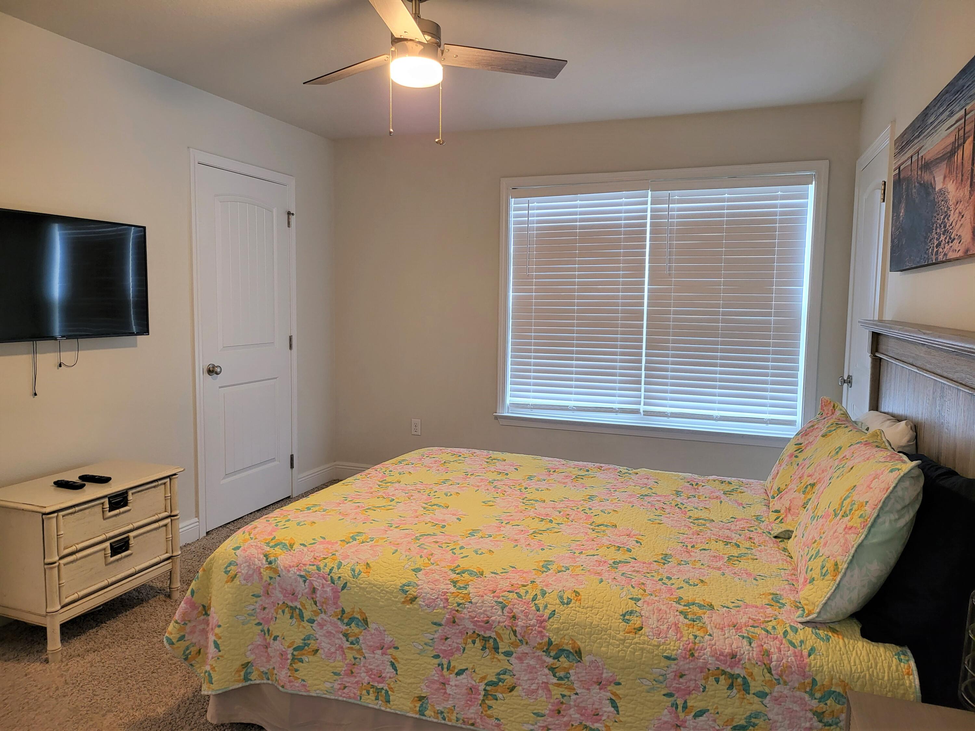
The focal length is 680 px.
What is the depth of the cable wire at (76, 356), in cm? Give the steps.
Endpoints: (59, 338), (59, 368)
Physical span ≈ 13.4 cm
Span in pixels = 368 - 338 = 30 px
Distance from the camera = focal length · physical span / span in pixels = 680 · 13.4 / 30 = 303.7 cm
